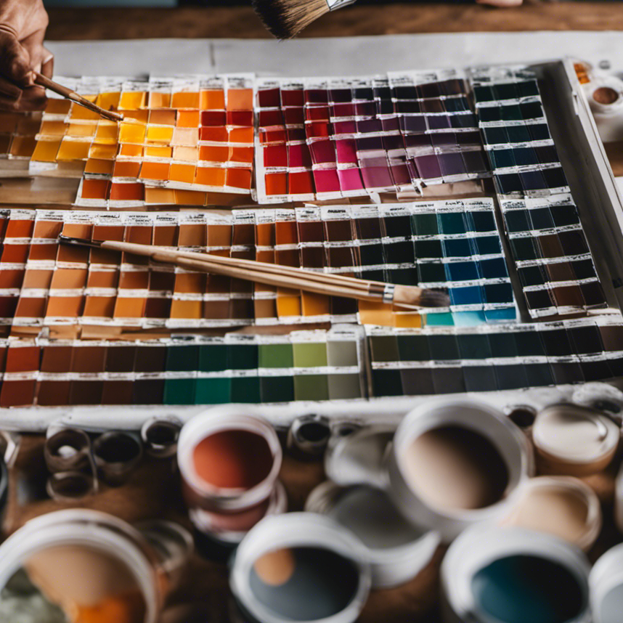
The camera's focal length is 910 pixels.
breadth of the paint pot @ (x=457, y=466):
0.09 m
the paint brush @ (x=277, y=274) tip-to-tip length:
0.30 m
camera-to-paint brush @ (x=277, y=274) distance:
0.69 m
deeper object, the paint pot @ (x=457, y=466) vs the paint swatch card @ (x=499, y=356):
the paint swatch card
distance from camera to the brush bristles @ (x=290, y=6):
0.74 m
